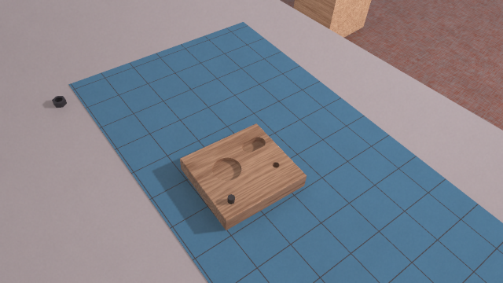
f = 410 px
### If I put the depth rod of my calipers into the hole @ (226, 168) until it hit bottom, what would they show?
0.005 meters

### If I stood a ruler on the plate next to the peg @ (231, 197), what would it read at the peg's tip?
0.006 meters

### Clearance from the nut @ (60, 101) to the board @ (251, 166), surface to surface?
0.167 meters

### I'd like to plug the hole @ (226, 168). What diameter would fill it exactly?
0.029 meters

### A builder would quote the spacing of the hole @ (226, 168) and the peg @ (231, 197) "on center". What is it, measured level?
0.038 meters

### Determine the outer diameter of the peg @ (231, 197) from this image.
0.007 meters

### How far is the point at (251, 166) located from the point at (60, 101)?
0.237 meters

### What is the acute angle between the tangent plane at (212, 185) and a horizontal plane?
0°

